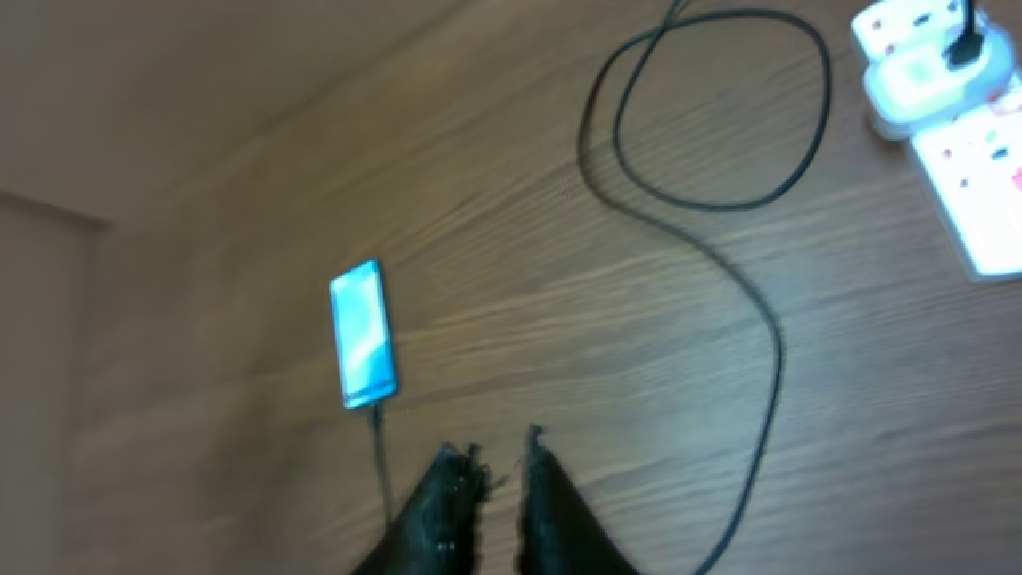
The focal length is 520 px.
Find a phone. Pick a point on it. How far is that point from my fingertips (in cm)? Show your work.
Where the fingertips would meet: at (505, 475), depth ~ 9.5 cm
Phone: at (368, 366), depth ~ 56.3 cm
Forward = object depth - fingertip depth = 56.3 - 9.5 = 46.8 cm
Right of the fingertips ~ -15.0 cm
Down from the fingertips ~ 5.3 cm
Distance = sqrt(forward**2 + right**2 + down**2) = sqrt(46.8**2 + (-15.0)**2 + 5.3**2) = 49.4 cm
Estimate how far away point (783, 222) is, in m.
0.39
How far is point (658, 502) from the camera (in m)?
0.39
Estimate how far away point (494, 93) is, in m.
0.56
